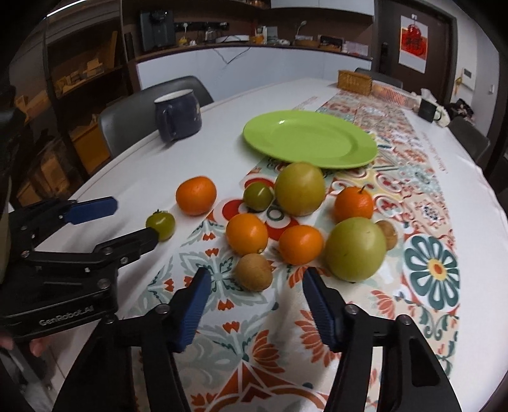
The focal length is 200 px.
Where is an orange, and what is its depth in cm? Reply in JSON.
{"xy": [196, 195], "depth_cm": 17.6}
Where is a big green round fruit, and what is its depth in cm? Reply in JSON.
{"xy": [355, 248], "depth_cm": 12.1}
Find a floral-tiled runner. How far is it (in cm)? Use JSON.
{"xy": [258, 355], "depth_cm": 10.9}
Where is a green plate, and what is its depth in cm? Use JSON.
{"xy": [325, 140], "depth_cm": 29.2}
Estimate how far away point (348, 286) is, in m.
0.14
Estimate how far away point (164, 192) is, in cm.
22.9
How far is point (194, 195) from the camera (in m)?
0.18
